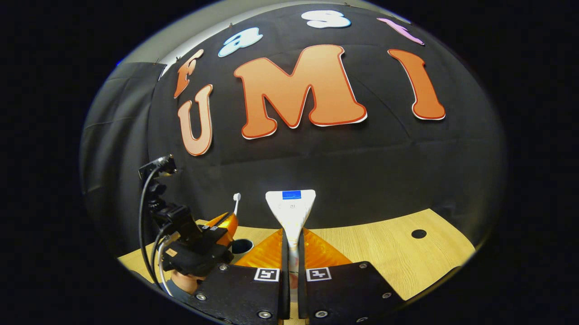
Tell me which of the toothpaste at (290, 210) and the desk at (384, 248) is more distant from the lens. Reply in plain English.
Comparing the desk at (384, 248) and the toothpaste at (290, 210), the more distant object is the desk.
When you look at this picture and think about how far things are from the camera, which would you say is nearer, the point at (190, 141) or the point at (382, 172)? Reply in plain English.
Between the point at (190, 141) and the point at (382, 172), the lens is nearest to the point at (382, 172).
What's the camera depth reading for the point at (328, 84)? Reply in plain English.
In this image, the depth of the point at (328, 84) is roughly 0.310 m.
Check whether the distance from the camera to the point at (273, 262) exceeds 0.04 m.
yes
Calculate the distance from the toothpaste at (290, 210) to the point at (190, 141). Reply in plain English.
The 3D distance between the toothpaste at (290, 210) and the point at (190, 141) comes to 0.620 m.
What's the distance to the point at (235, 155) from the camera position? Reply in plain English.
The camera depth at the point at (235, 155) is 0.462 m.
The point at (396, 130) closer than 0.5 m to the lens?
yes
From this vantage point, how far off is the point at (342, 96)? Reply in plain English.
The camera depth at the point at (342, 96) is 0.310 m.
